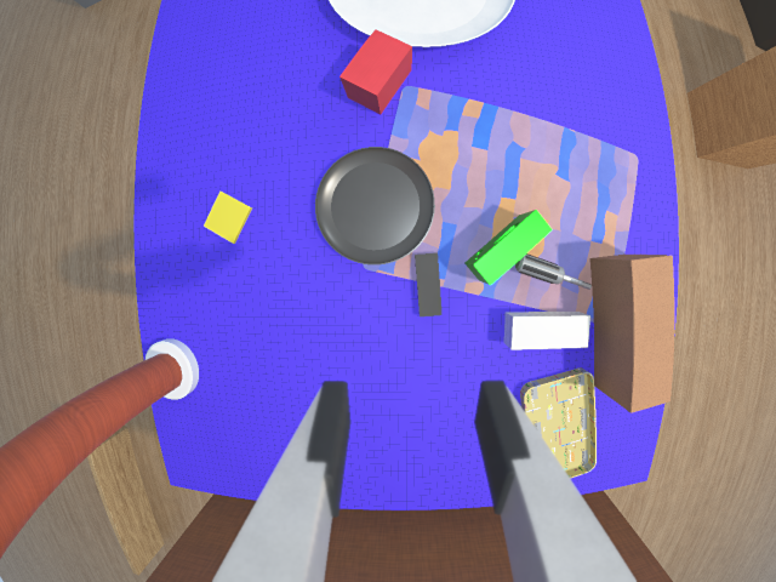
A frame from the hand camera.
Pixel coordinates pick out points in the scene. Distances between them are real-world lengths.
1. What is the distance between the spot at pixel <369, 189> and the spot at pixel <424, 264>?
Approximately 11.7 cm
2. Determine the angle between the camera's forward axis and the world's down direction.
Approximately 6°
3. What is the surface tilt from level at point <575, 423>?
Approximately 0°
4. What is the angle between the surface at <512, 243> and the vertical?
Approximately 89°
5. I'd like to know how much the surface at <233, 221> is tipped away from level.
Approximately 0°
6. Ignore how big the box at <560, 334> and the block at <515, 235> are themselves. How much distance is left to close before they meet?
Approximately 5.4 cm
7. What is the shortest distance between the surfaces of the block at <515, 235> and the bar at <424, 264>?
Approximately 3.4 cm
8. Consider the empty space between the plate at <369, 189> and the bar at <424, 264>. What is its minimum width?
Approximately 0.5 cm
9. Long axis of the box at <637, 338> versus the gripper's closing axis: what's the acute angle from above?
Approximately 83°
